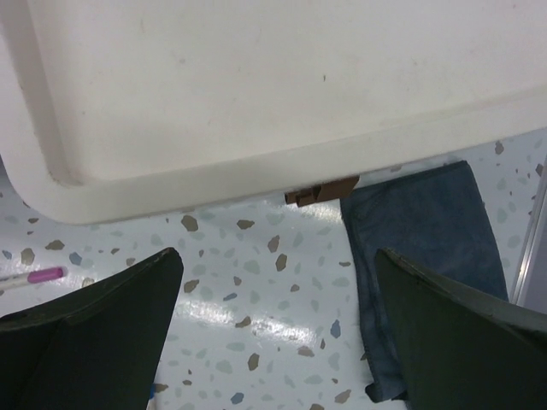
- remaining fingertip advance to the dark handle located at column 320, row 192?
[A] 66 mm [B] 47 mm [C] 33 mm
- B
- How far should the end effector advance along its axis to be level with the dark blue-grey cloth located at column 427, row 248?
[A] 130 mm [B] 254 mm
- A
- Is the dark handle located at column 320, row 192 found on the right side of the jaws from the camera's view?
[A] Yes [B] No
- A
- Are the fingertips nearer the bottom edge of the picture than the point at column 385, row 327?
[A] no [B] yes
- A
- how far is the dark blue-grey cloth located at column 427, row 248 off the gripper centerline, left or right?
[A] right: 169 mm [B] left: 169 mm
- A
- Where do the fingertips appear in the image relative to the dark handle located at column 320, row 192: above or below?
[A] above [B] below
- B
